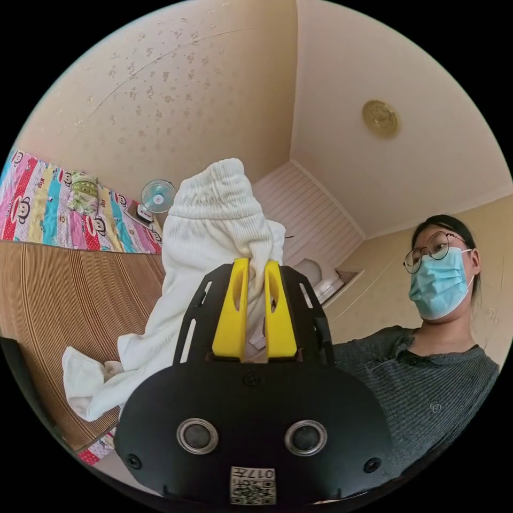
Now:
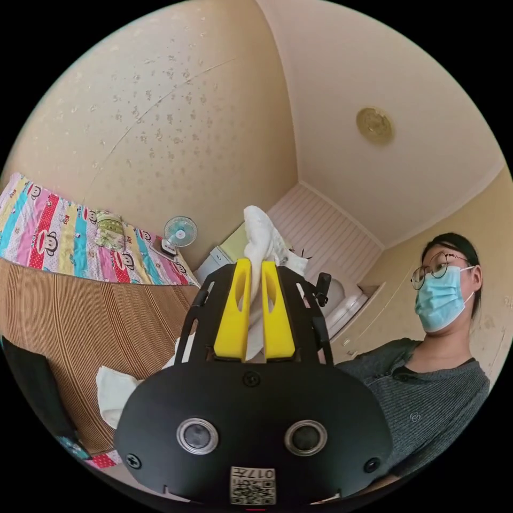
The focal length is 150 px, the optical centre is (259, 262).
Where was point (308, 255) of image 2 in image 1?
[290, 234]
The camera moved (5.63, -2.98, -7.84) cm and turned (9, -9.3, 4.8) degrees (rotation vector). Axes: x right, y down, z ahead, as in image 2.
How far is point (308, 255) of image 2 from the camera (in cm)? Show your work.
Match in image 1: (290, 234)
Lens distortion: small
Without the rotation = (290, 234) rotated by (-9, 9.3, -4.8) degrees = (314, 254)
Shift in x = 314 - 308 = 6 px, too small to triangulate
Depth by eye: about 293.1 cm
